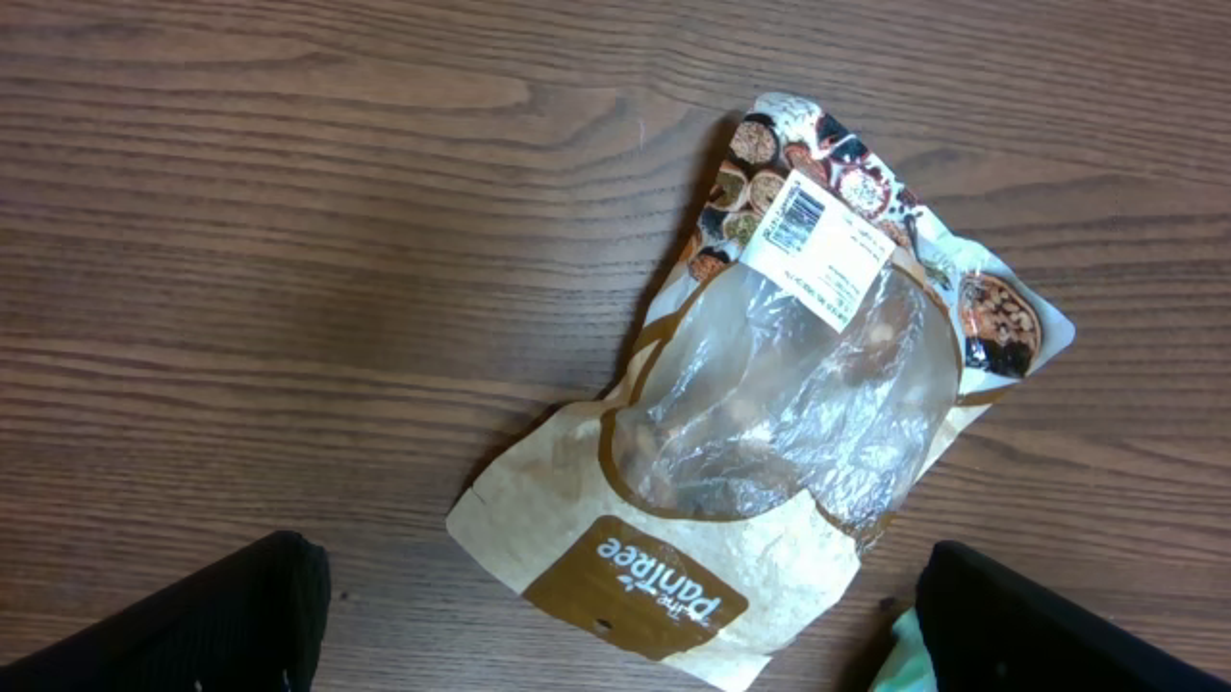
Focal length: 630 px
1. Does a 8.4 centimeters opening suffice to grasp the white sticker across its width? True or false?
True
